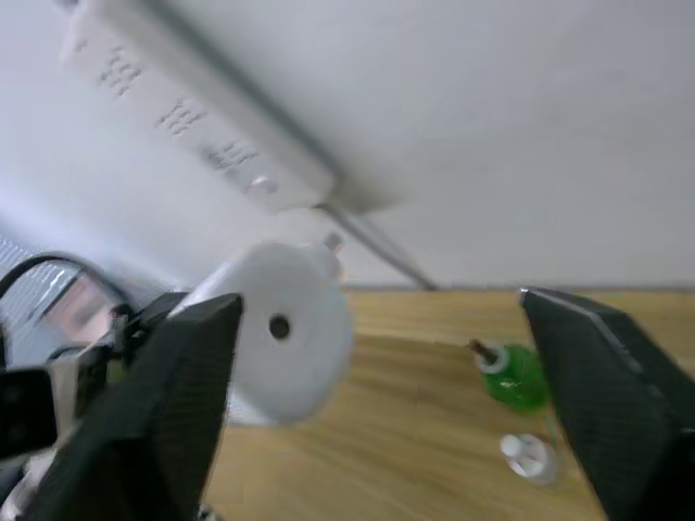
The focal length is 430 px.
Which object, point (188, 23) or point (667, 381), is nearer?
point (667, 381)

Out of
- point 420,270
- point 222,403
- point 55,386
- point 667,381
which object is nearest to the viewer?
point 667,381

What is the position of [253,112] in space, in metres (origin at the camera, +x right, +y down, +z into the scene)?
(-0.065, -0.103, 0.286)

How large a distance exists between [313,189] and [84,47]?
0.17 m

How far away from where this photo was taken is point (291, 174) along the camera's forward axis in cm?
30.9

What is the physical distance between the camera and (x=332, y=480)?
45.1 centimetres

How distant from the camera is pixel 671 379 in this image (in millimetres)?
63

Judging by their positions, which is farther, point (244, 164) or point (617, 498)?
point (244, 164)

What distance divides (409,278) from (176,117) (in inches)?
11.71

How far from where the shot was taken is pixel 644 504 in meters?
0.06

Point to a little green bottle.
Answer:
[514, 378]

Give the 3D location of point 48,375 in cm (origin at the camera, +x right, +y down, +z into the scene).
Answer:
(-15.1, 5.6, 21.0)

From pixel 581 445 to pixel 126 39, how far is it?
11.39 inches

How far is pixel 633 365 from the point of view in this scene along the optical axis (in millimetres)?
65

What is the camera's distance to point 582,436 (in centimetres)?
7.7

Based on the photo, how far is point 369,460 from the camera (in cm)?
43.1

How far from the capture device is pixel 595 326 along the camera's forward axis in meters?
0.07
